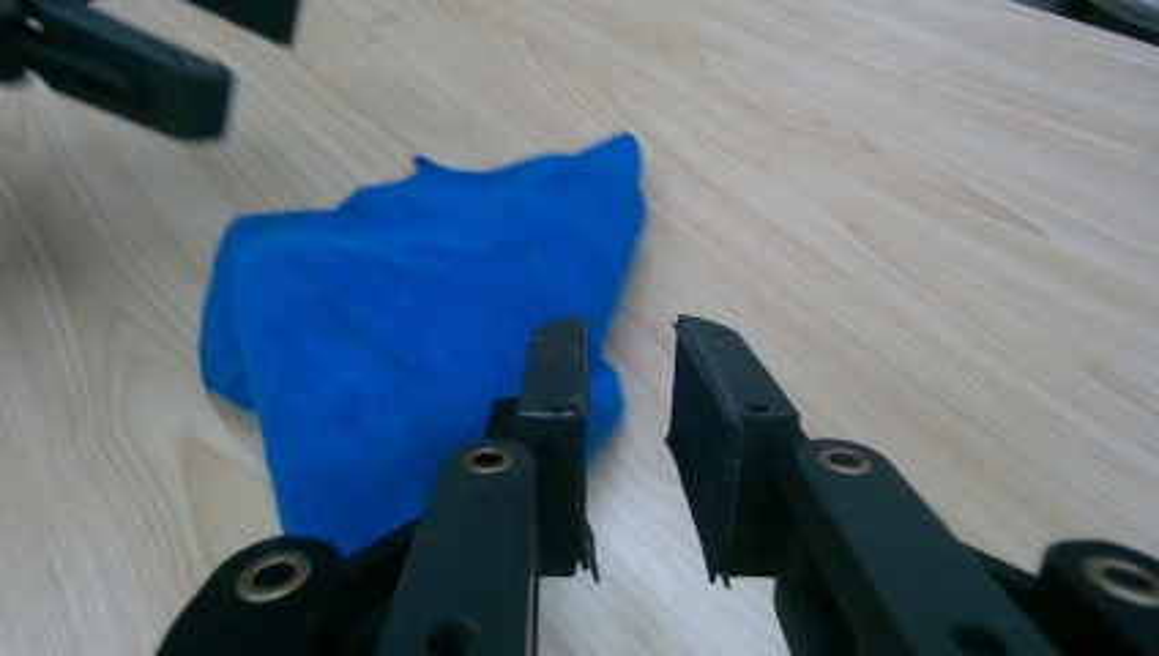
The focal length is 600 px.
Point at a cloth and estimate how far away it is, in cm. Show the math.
Pixel: (422, 315)
Edge pixels: (238, 404), (624, 276)
Size in the image = sqrt((624 - 238)^2 + (404 - 276)^2) = 407 px
Physical size ≈ 13.0 cm
Distance = focal length * physical size / size in the image = 600 * 13.0 / 407 = 19.2 cm
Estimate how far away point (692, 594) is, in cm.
15.3
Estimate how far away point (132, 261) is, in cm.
23.2
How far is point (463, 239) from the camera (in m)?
0.208
